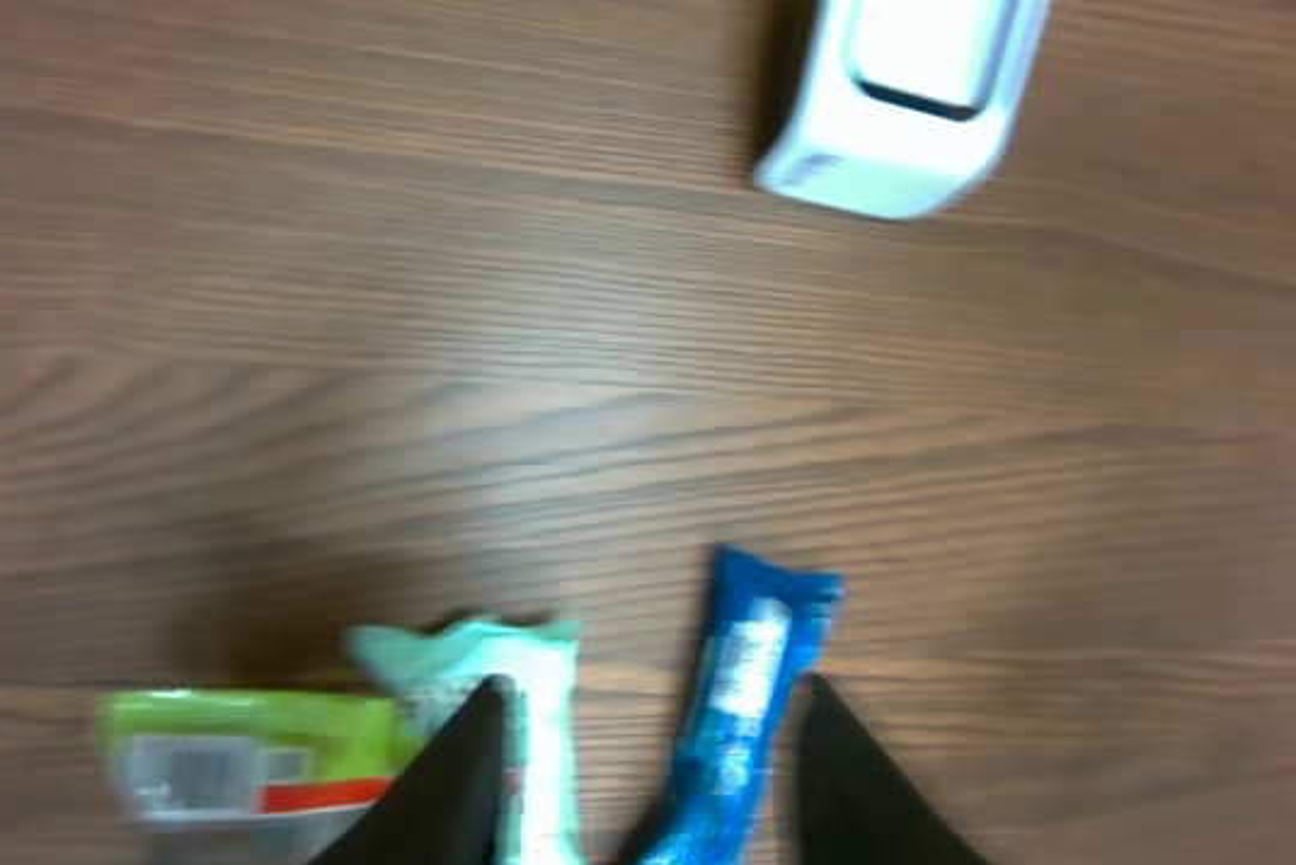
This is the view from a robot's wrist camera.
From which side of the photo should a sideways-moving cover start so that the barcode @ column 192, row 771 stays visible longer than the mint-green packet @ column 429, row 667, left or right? right
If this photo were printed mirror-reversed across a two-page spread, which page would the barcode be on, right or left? right
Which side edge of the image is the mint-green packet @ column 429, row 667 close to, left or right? left
